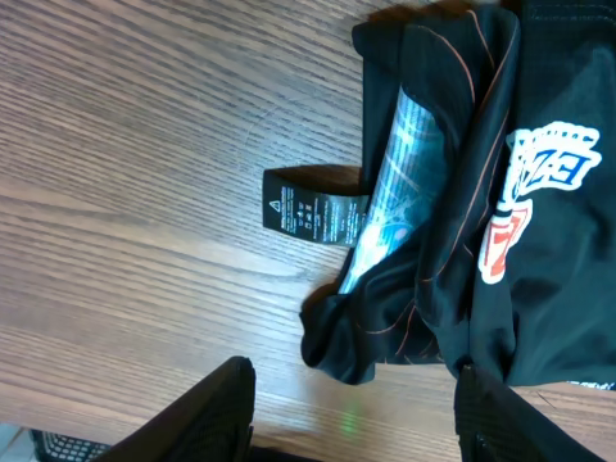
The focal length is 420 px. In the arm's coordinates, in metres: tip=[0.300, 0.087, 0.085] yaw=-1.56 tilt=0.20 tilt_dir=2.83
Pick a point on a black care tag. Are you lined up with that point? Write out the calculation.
Black care tag: pixel (312, 214)
Going straight down, the gripper lands at: (371, 184)
Offset right in the image ≈ -0.025 m
Offset up in the image ≈ -0.017 m
Image right, in the arm's axes = (cos(yaw), sin(yaw)) = (cos(-1.56), sin(-1.56)) = (0.011, -1.000)
Image up, in the arm's axes = (-sin(yaw), cos(yaw)) = (1.000, 0.011)
Move = offset right × image right + offset up × image up = -0.025 × (0.011, -1.000) + (-0.017) × (1.000, 0.011) = (-0.017, 0.025) m
New position = tip + move = (0.300, 0.087) + (-0.017, 0.025) = (0.283, 0.112) m
Distance to move = √((-0.017)² + 0.025²) = 0.030 m
Lined up (within 0.02 m)? 0.030 ≥ 0.02, so no
